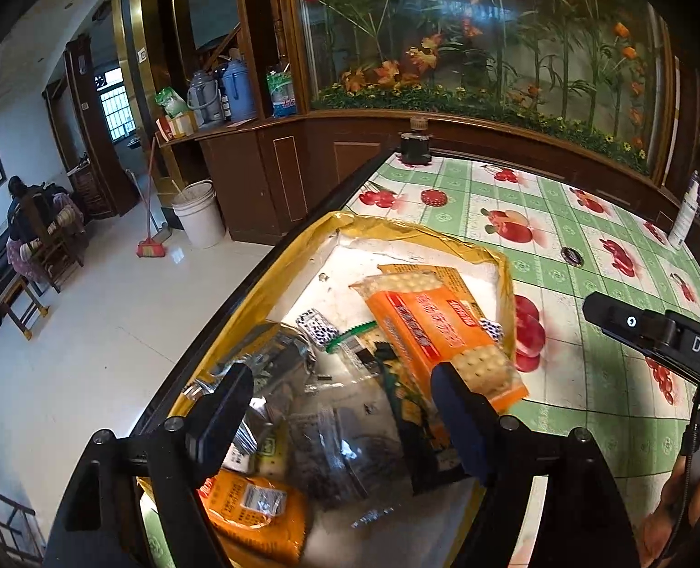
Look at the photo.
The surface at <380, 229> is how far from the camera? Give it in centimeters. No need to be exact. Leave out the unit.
27

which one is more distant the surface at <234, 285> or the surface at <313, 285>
surface at <234, 285>

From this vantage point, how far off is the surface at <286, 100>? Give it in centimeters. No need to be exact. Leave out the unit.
113

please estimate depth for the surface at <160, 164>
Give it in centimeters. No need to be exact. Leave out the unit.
157

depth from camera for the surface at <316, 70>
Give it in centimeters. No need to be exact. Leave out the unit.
105

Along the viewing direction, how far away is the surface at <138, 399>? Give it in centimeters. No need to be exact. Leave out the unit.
92

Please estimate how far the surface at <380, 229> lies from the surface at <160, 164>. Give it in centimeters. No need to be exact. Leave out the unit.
207

